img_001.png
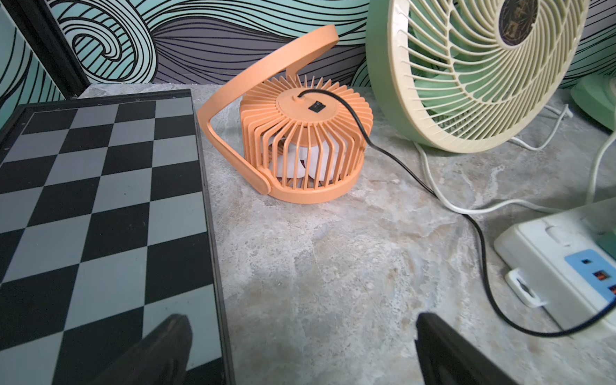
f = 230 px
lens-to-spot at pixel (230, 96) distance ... 18 cm
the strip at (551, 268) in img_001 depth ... 17 cm
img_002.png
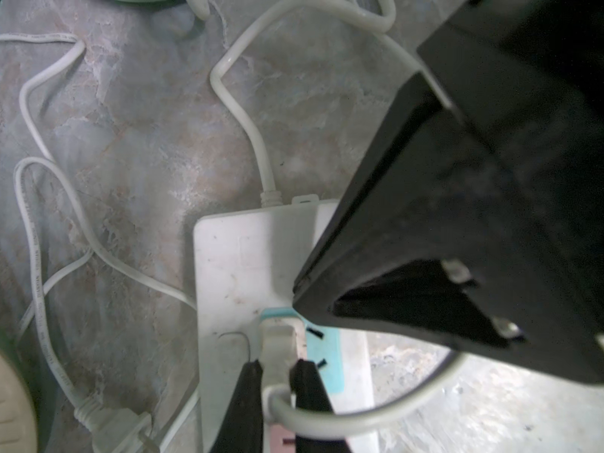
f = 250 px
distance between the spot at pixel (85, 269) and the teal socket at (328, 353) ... 16 cm
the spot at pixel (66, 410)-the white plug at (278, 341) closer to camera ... The white plug at (278, 341)
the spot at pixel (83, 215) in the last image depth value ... 16 cm
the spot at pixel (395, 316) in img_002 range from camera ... 9 cm
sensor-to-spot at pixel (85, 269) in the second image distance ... 15 cm
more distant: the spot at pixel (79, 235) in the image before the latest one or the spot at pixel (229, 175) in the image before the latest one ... The spot at pixel (229, 175) in the image before the latest one
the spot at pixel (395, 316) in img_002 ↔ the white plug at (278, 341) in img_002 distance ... 4 cm
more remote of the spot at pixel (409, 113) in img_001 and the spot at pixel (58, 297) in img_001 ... The spot at pixel (409, 113) in img_001
